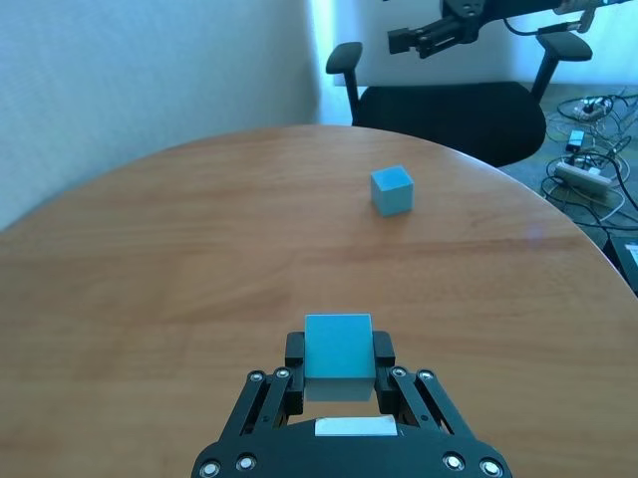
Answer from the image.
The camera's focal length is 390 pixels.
Measure the width of the light blue block seen at [391, 184] from the image. Measure in centimetres. Use a full sentence.
Answer:
Edge to edge, the light blue block seen at [391, 184] spans 3.7 cm.
Please tell me the depth of the power strip seen at [592, 183] as seen from the camera. Measure in centimetres. Use a full sentence.
Answer:
The camera depth at the power strip seen at [592, 183] is 138.0 cm.
